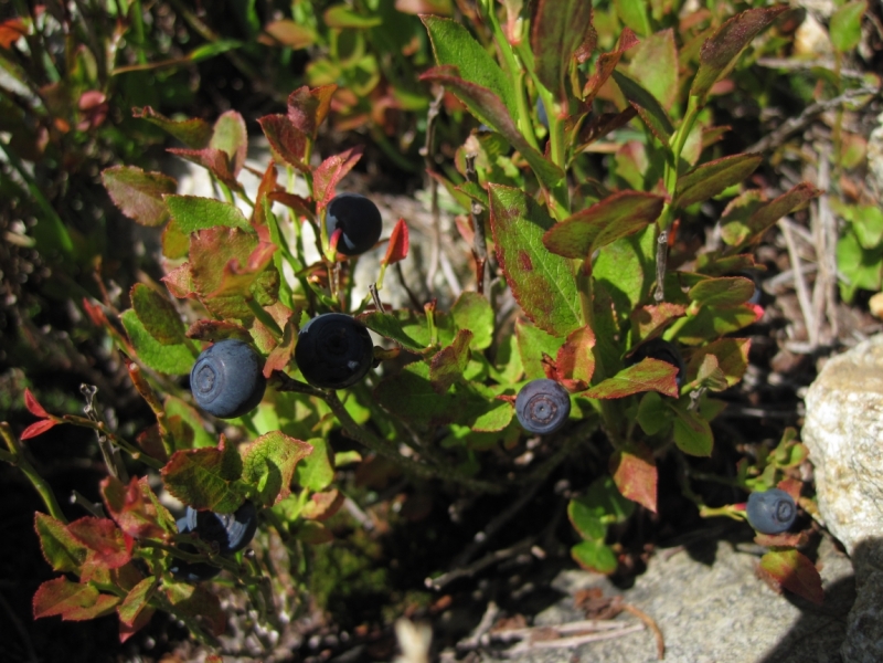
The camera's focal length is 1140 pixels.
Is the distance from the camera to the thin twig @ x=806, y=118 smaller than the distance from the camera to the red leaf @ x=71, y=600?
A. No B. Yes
A
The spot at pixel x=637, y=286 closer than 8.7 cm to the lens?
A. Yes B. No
B
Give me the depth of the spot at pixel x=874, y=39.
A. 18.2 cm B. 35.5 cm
A
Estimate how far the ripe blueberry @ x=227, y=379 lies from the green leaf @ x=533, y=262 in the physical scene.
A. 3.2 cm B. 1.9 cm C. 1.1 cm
A
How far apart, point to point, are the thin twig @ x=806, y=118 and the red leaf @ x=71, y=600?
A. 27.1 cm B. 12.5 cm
B
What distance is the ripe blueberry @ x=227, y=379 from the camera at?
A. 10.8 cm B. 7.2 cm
A
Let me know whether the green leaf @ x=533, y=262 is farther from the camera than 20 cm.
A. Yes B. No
B
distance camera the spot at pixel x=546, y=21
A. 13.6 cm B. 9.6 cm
B
